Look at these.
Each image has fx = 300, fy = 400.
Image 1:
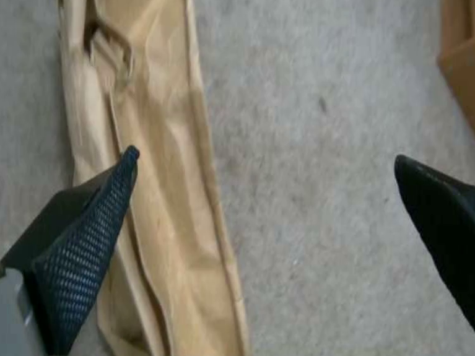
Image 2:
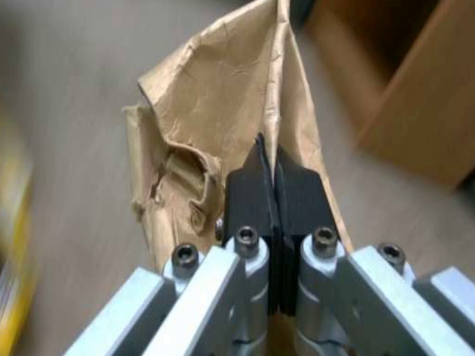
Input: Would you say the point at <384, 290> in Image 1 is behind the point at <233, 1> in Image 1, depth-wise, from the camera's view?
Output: Yes.
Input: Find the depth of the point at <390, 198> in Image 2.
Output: 505 millimetres.
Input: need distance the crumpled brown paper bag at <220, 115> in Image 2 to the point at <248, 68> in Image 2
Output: 24 millimetres.
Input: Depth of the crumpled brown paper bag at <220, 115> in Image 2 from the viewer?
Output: 160 millimetres.
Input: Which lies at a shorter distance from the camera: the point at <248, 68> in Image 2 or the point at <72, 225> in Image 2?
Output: The point at <248, 68> in Image 2.
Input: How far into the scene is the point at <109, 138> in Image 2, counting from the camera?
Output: 331 millimetres.
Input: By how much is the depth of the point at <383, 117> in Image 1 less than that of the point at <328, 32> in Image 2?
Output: 398 millimetres.
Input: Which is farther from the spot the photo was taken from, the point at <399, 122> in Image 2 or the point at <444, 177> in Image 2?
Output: The point at <444, 177> in Image 2.
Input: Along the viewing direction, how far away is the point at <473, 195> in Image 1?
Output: 86 millimetres.
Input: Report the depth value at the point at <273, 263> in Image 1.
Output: 245 millimetres.
